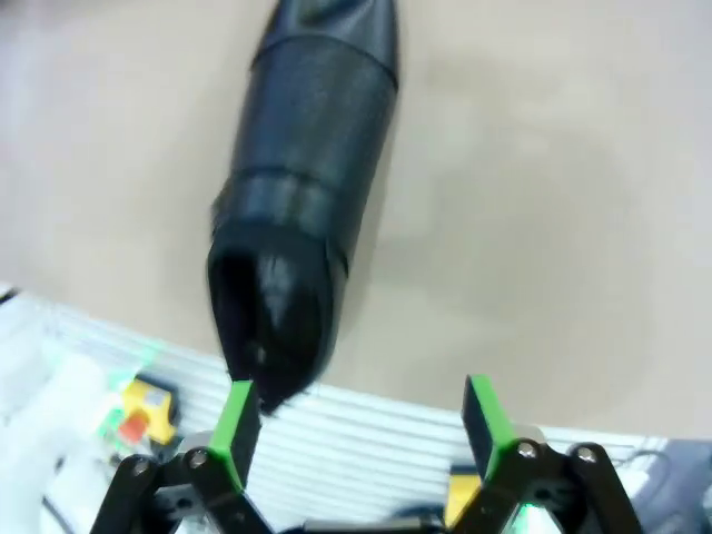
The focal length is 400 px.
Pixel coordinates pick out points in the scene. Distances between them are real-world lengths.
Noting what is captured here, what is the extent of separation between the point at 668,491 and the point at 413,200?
0.708 m

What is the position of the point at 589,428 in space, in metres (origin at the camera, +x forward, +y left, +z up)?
(0.296, -0.205, -0.135)

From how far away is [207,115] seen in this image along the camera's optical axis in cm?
24.2

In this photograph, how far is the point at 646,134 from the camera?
19.6cm

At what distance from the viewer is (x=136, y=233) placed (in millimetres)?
291

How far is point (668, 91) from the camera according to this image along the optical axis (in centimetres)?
18.1

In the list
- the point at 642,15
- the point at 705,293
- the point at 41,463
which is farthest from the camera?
the point at 41,463

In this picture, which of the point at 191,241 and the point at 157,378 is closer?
the point at 191,241

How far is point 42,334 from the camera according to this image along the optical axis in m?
0.585

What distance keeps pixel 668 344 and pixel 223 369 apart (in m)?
0.512

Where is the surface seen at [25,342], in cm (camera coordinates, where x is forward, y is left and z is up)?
(64.5, 70.6, -14.3)

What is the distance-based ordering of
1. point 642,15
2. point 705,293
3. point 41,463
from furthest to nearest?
1. point 41,463
2. point 705,293
3. point 642,15

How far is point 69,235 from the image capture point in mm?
307

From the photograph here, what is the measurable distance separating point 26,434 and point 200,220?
1.546 ft

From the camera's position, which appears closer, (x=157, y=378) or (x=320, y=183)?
(x=320, y=183)

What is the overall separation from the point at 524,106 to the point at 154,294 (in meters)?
0.312

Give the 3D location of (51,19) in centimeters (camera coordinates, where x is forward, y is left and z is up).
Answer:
(22.0, 26.1, 21.9)

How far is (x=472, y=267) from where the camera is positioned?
25.6cm

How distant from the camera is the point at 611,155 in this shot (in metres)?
0.208

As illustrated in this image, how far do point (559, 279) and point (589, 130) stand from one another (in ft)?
0.329

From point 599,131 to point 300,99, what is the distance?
176 millimetres

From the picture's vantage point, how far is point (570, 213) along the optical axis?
229 millimetres

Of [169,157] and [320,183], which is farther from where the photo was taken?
[169,157]
